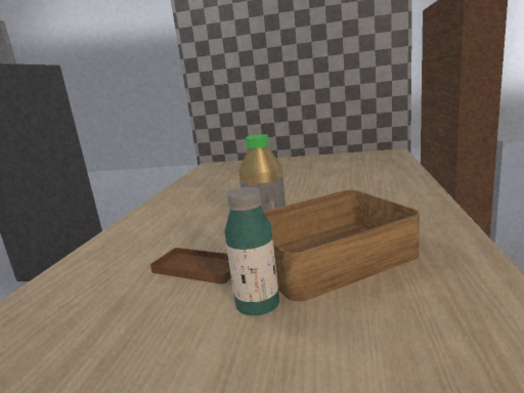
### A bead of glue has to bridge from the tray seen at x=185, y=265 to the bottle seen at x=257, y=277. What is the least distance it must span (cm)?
3.5

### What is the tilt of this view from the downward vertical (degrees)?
73

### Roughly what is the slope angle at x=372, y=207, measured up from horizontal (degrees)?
90

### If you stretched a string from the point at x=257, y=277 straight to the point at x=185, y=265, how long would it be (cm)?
15.4

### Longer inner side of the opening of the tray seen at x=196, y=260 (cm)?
10.4

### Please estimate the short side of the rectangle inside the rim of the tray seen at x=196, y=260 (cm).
4.8

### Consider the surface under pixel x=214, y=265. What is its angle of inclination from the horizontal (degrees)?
0

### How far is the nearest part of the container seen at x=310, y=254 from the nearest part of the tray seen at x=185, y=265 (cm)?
0.6

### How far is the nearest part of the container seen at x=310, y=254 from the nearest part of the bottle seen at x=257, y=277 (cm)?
0.5

